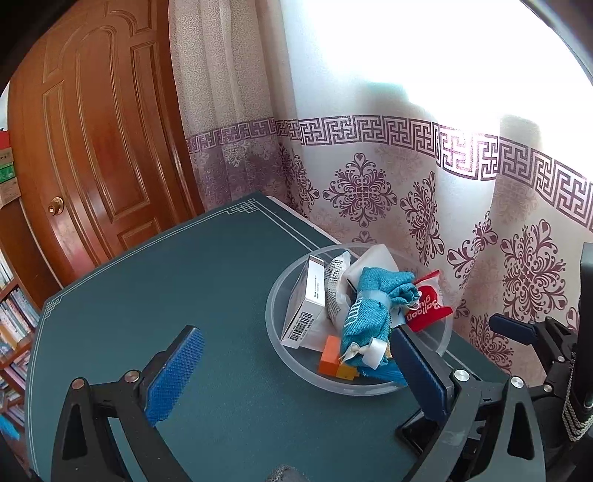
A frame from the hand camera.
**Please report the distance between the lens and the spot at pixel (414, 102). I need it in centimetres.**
about 23 centimetres

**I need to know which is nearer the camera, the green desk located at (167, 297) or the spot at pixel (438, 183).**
the spot at pixel (438, 183)

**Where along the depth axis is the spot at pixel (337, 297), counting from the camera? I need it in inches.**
about 10 inches

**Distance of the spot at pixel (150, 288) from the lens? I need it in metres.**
about 0.36 metres

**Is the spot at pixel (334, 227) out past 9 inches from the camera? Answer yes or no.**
yes

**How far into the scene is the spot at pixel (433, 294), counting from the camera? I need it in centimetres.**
about 23 centimetres

